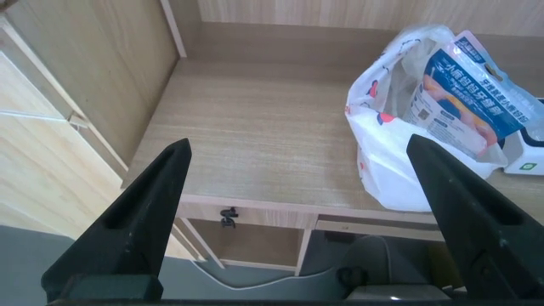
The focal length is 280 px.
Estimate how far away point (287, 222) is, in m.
0.532
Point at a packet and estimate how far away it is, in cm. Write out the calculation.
Position in the image: (471, 106)
Endpoints: (426, 65), (500, 140)
Apparent size = sqrt((500 - 426)^2 + (140 - 65)^2) = 105 px
Actual size: about 13.8 cm
Depth = focal length * actual size / apparent size = 280 * 13.8 / 105 = 36.8 cm
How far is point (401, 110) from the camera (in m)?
0.523
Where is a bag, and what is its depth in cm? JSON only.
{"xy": [380, 93], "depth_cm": 46.6}
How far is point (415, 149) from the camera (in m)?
0.122
